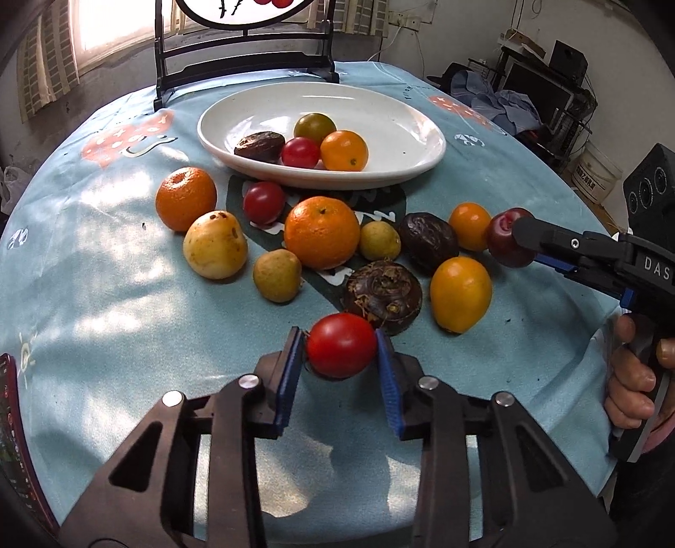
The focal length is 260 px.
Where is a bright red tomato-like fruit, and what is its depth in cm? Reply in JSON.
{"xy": [301, 151], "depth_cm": 18.3}
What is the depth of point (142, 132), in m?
0.245
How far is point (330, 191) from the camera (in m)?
0.201
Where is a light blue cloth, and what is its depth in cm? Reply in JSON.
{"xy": [158, 322], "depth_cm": 11.9}
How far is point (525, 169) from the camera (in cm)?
29.3
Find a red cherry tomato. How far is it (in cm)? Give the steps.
Location: (341, 341)
Opposite edges: (308, 357), (374, 332)
Apparent span = sqrt((374 - 308)^2 + (357 - 332)^2) = 71 px
Physical span: about 3.1 cm
Depth = focal length * physical span / apparent span = 260 * 3.1 / 71 = 11.4 cm
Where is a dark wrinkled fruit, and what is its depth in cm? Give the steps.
Location: (383, 291)
Opposite edges: (351, 274), (417, 314)
Apparent span = sqrt((417 - 351)^2 + (314 - 274)^2) = 77 px
Physical span: about 4.1 cm
Depth = focal length * physical span / apparent span = 260 * 4.1 / 77 = 13.8 cm
